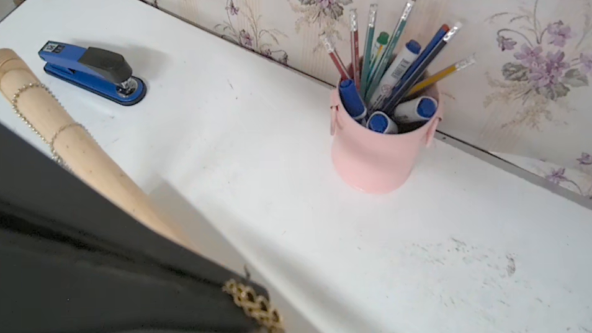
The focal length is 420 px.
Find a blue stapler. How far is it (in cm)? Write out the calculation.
Pixel: (92, 68)
Opposite edges: (42, 47), (146, 90)
Size in pixels = sqrt((146 - 42)^2 + (90 - 47)^2) = 113 px
Actual size: about 15.0 cm
Distance from the camera = focal length * actual size / size in pixels = 420 * 15.0 / 113 = 55.8 cm
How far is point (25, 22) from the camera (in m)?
0.645
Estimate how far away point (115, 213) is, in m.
0.081
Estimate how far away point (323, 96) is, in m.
0.535
